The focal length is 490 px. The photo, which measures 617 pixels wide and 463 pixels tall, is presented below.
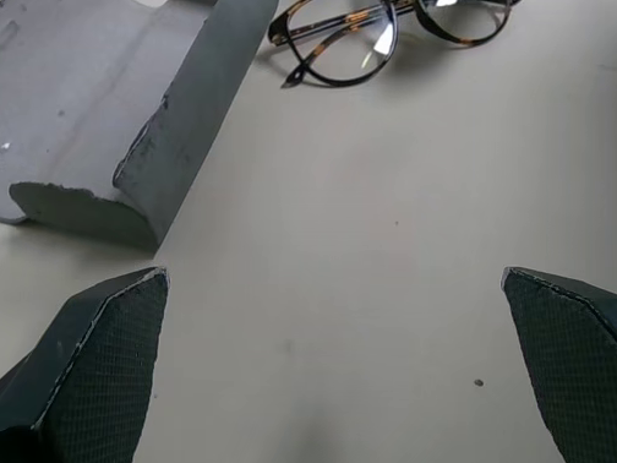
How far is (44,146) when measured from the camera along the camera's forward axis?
21.8 centimetres

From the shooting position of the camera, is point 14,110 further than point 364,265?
Yes

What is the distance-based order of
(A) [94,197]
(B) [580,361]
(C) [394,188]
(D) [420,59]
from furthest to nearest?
(D) [420,59]
(C) [394,188]
(A) [94,197]
(B) [580,361]

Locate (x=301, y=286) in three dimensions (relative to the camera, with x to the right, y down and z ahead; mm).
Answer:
(-2, 19, 172)

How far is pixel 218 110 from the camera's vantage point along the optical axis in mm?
211

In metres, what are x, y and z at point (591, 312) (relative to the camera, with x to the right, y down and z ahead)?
(0.043, 0.012, 0.073)

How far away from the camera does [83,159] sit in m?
0.21

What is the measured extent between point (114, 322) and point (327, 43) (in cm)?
21.2

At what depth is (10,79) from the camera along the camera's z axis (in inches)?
8.48

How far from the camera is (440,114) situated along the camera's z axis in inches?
8.61

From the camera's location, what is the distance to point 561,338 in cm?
8.1

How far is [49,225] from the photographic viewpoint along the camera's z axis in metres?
0.19

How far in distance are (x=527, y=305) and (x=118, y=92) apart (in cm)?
21.6

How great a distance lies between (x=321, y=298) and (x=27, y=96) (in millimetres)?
169

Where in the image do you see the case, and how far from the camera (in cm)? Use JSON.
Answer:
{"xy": [85, 92], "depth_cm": 23.9}

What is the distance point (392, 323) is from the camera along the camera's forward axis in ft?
0.53

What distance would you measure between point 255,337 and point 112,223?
0.07 metres
